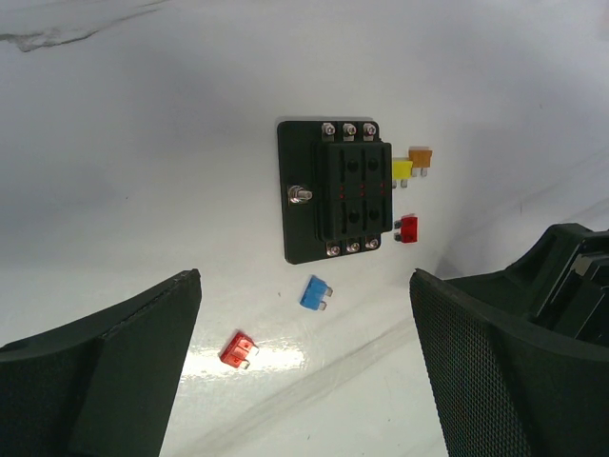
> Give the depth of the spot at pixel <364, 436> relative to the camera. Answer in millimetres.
281 millimetres.
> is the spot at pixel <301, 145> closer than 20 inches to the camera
Yes.
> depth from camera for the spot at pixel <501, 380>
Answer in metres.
0.082 metres.
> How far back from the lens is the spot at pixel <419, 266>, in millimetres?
283 millimetres.
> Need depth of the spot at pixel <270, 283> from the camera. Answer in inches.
9.0 inches.
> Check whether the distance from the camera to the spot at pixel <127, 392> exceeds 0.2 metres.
No.
